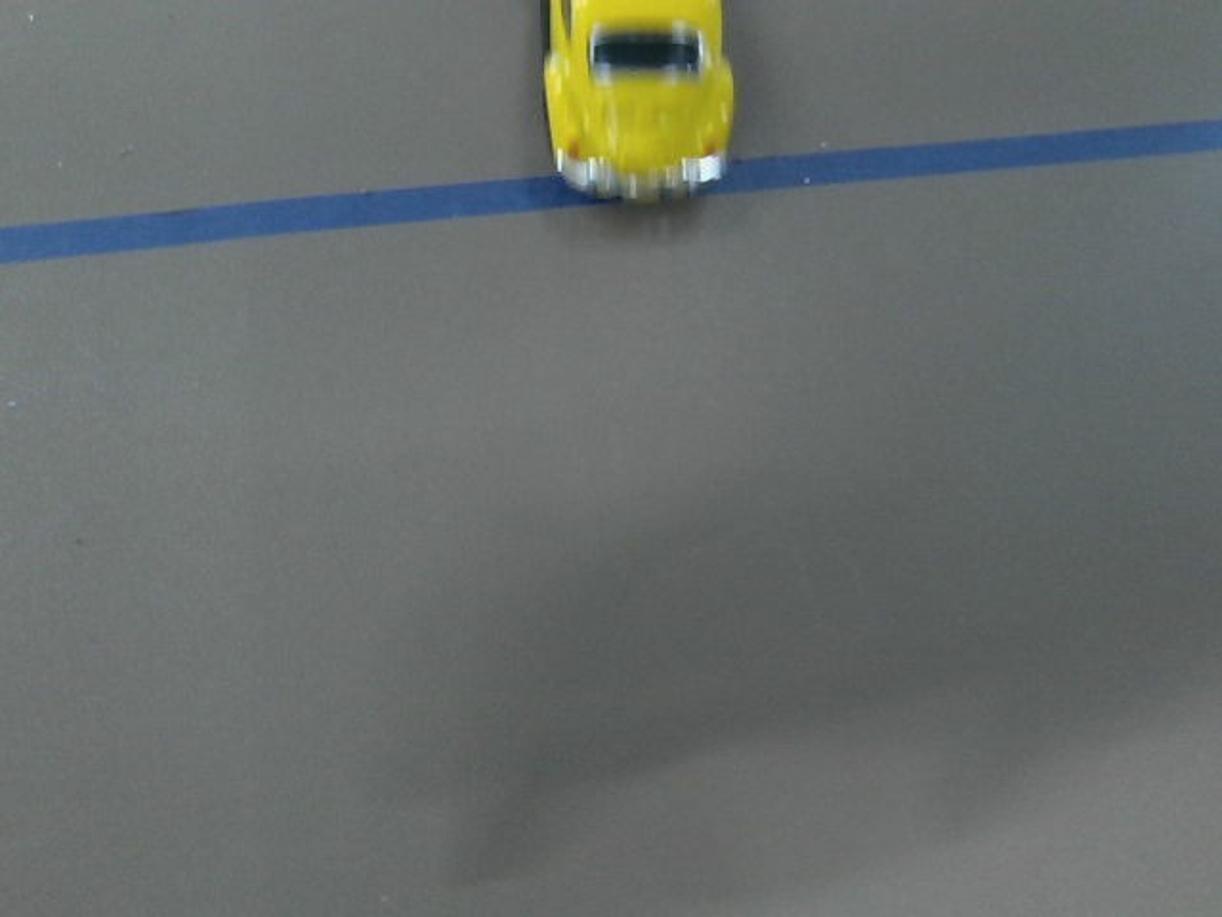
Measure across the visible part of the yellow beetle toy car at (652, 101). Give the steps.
Actual span ≈ 4.7 cm
Edge pixels: (545, 101), (734, 101)
Span in pixels = 734 - 545 = 189 px
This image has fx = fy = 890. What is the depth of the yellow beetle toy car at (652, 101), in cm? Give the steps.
Depth = focal length × actual span / span in pixels = 890 × 4.7 / 189 = 22.1 cm
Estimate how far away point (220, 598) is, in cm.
18.9
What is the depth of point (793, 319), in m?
0.222
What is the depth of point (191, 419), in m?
0.201
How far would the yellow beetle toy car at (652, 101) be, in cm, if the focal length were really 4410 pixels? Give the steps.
Depth = focal length × actual span / span in pixels = 4410 × 4.7 / 189 = 109.7 cm
